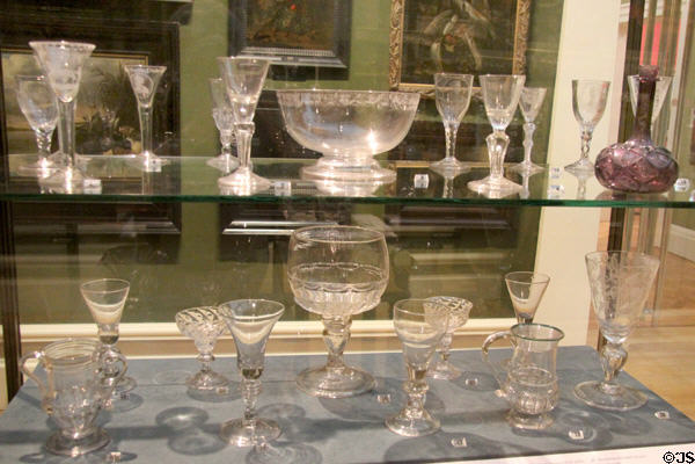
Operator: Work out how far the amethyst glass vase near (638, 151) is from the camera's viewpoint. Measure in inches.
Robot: 54.5 in
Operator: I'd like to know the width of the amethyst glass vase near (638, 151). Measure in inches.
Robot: 4.1 in
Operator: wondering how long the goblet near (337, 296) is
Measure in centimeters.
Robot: 25.9 cm
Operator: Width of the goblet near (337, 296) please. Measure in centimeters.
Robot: 13.0 cm
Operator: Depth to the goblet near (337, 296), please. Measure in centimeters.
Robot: 143.5 cm
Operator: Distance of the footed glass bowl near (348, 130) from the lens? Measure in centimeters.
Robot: 136.6 cm
